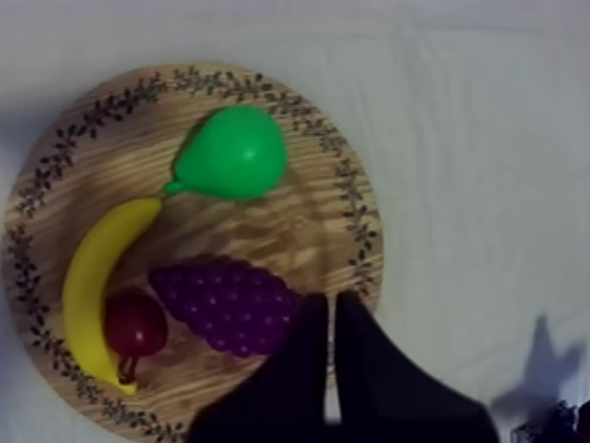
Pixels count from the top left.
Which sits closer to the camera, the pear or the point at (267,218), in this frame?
the pear
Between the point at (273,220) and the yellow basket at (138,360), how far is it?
not in this picture
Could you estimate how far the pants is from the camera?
not in frame
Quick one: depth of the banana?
about 319mm
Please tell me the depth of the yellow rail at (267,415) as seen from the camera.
yellow rail not found
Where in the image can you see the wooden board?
(312,225)
